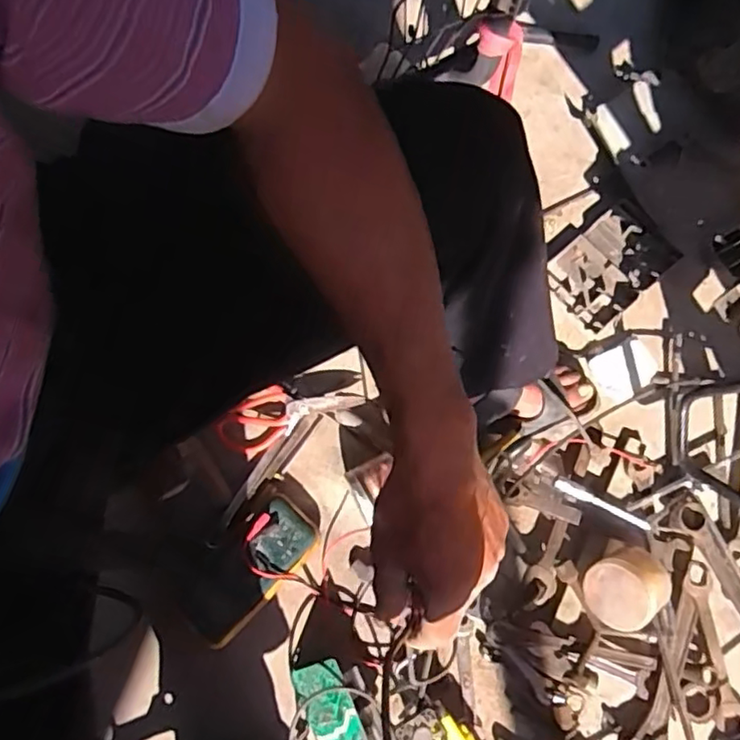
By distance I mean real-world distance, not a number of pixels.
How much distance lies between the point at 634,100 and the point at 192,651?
3.485 ft

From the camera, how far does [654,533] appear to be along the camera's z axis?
818 mm

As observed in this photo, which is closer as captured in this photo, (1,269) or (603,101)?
(1,269)

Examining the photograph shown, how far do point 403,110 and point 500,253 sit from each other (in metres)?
0.14

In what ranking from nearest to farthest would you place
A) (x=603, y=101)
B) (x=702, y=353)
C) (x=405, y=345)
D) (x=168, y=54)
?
(x=168, y=54) < (x=405, y=345) < (x=702, y=353) < (x=603, y=101)

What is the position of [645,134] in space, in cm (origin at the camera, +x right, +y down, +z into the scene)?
(44.6, -38.1, 100.9)

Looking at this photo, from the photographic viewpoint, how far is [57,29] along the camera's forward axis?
0.25 metres

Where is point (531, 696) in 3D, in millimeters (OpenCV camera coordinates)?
(202, 407, 757)

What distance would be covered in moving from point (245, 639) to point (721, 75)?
1044 mm

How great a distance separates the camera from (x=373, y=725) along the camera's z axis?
27.28 inches

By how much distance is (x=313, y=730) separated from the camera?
0.73 meters

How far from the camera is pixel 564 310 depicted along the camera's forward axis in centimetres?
90.7

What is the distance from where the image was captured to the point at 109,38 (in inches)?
10.26

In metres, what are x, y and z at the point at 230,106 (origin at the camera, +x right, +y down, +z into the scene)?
(-0.071, -0.134, 0.317)

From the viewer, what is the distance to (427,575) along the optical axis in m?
0.37

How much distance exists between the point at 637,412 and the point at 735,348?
170 millimetres

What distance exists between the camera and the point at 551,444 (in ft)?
2.71

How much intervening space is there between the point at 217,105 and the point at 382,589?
0.30 metres

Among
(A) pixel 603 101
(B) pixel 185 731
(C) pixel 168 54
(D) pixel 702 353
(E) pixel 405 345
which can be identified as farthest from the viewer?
(A) pixel 603 101

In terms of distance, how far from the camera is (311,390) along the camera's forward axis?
2.824 feet

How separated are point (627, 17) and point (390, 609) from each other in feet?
3.59

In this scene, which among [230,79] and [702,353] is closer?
[230,79]

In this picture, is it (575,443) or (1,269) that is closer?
(1,269)
